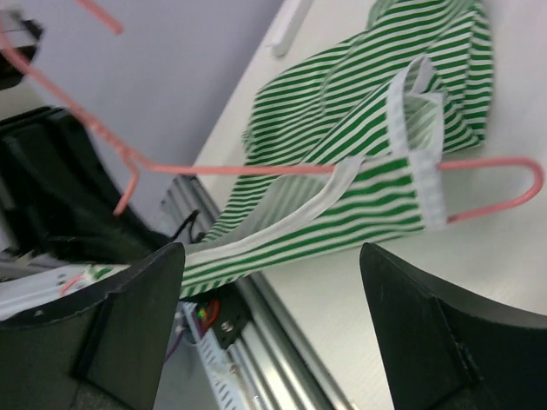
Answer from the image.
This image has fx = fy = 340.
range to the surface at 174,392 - 51.8 cm
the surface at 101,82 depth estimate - 58.5 cm
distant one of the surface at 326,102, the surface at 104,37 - the surface at 104,37
